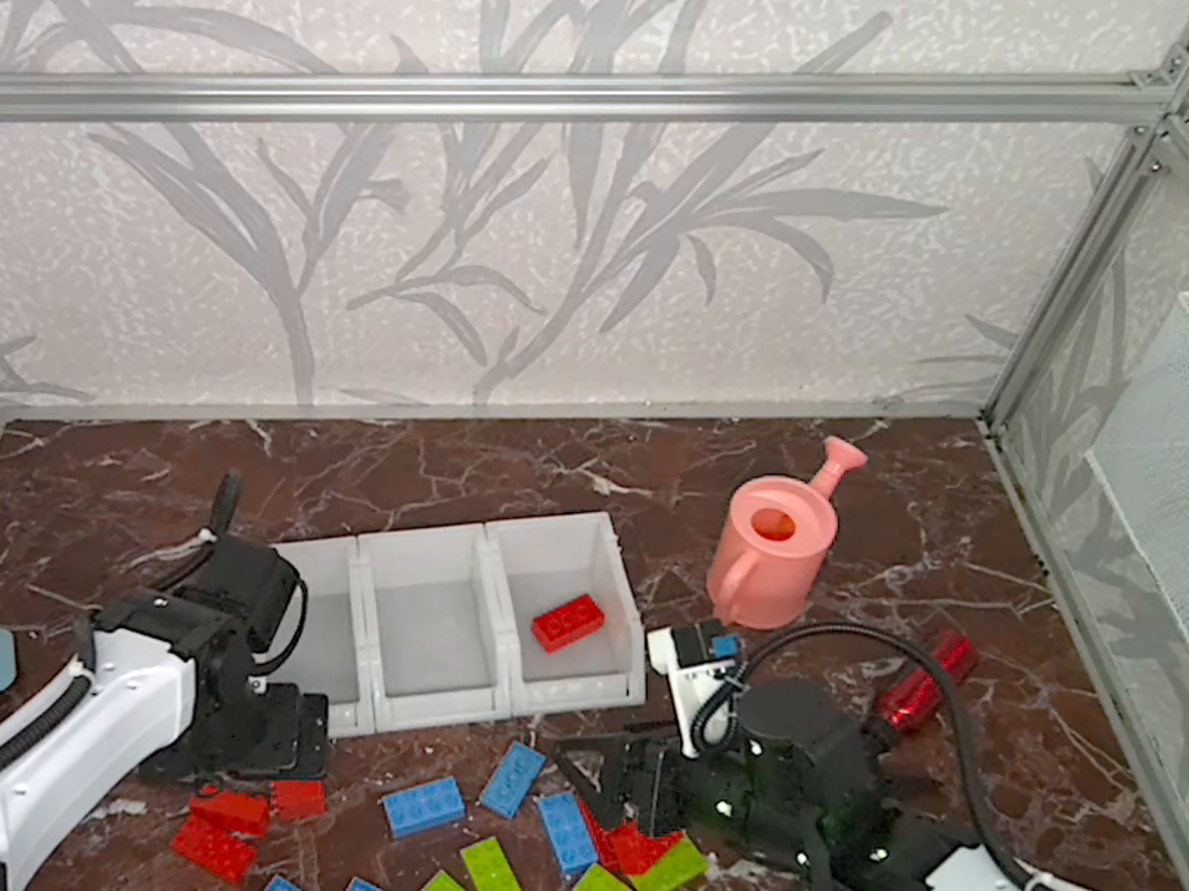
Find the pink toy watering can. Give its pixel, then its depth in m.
(767, 559), 0.972 m
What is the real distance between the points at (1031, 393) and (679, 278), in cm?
43.0
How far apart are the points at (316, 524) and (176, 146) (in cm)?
39.3
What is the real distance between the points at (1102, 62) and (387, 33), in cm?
63.0
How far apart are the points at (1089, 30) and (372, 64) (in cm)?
62.1
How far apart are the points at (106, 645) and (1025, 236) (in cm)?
99.7
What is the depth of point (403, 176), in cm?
104.6
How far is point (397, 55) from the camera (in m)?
0.955
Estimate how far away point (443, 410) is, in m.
1.250
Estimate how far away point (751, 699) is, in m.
0.680
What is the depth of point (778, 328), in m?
1.198
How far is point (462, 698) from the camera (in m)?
0.958
